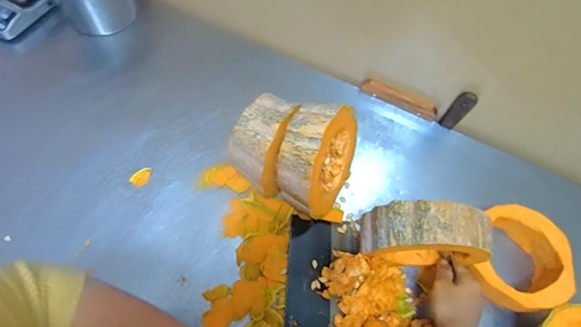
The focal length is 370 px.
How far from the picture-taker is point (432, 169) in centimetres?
66.0

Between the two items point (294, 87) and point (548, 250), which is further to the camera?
point (294, 87)

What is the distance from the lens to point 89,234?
0.560m

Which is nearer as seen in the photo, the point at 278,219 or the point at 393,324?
the point at 393,324

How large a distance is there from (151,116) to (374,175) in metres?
0.411

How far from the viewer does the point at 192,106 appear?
0.675 m

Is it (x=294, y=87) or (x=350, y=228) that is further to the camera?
(x=294, y=87)

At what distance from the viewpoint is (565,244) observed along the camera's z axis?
0.542 meters

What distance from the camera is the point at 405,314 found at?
536mm

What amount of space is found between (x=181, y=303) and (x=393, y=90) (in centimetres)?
51.1

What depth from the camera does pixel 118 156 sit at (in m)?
0.619

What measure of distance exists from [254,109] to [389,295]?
13.11 inches

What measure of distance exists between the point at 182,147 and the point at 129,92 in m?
0.160

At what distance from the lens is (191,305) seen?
52.8 cm

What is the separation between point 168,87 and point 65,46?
230mm

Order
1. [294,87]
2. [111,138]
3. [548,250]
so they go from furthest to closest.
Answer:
[294,87]
[111,138]
[548,250]

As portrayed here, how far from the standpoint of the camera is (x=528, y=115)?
0.630m

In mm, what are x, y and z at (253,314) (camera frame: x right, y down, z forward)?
(-52, 213, 517)

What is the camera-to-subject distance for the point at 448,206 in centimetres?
43.8

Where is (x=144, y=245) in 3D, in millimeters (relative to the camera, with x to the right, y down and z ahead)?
(-223, 125, 564)

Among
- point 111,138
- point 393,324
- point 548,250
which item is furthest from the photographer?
point 111,138

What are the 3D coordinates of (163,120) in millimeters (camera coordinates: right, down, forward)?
(-227, -77, 660)

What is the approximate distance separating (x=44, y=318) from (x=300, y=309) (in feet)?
1.093
